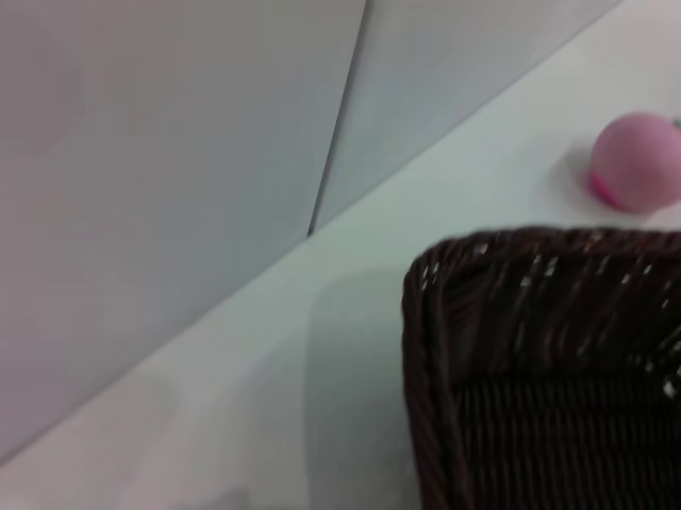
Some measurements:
Q: So how far away from us is pixel (563, 296) in this picture?
A: around 29.2 cm
Q: please estimate depth for pixel (328, 413)
A: around 30.9 cm
Q: So is pixel (319, 449) further from the camera than 13 cm, would you say? Reply YES or NO.
A: YES
Q: pixel (485, 138) or pixel (123, 336) nearer to camera
A: pixel (123, 336)
Q: Depth estimate for pixel (538, 191), please.
A: around 41.5 cm
Q: Work out how far pixel (243, 258) is from the camera's viewpoint.
A: around 31.1 cm
Q: how far pixel (563, 296) from pixel (485, 138)
A: around 17.1 cm
Q: Pixel (123, 336) is how far from pixel (243, 258)?
A: around 6.6 cm
